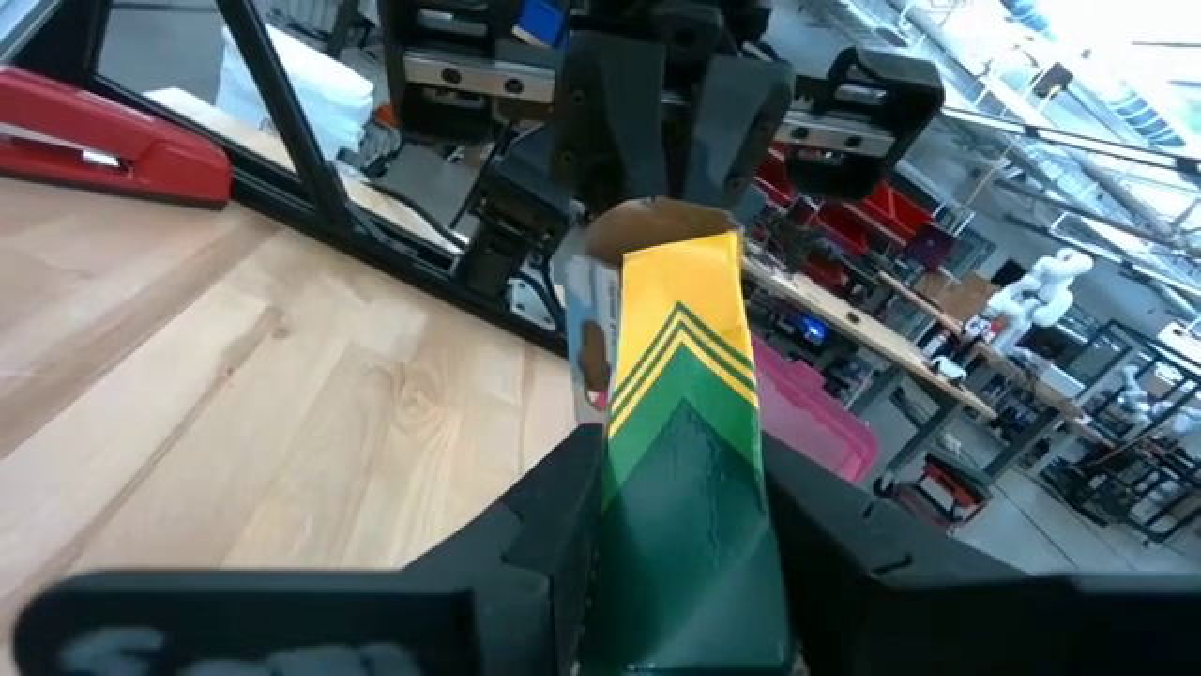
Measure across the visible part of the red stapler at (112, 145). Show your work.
Actual span ≈ 6.0 cm
Edges: (105, 190), (119, 103)
Apparent span = √((119 - 105)² + (190 - 103)²) = 88 px
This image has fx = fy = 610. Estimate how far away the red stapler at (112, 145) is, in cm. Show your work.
Depth = focal length · actual span / apparent span = 610 · 6.0 / 88 = 41.6 cm
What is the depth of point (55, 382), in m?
0.286
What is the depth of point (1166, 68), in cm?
370.4
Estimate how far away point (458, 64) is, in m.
0.191
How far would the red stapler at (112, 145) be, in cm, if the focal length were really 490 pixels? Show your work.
Depth = focal length · actual span / apparent span = 490 · 6.0 / 88 = 33.4 cm
